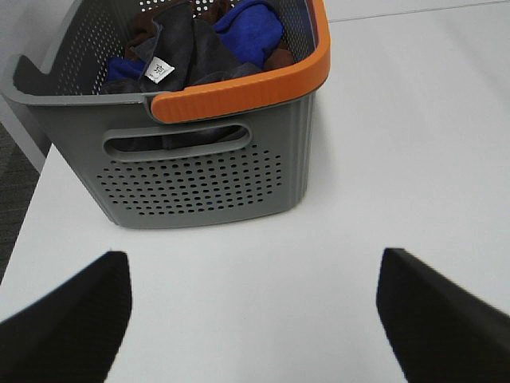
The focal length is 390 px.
Query: Moving forward 900 mm along where it's aimed, does the hand stay short of the towel @ (182, 44)?
Result: nope
Query: If I want the jaws centered on the towel @ (182, 44) vertically in the wrist view, how far up or down do I go in millimeters?
Result: up by 50 mm
Query: I'm aiming for the towel @ (182, 44): left or right from here?
Result: left
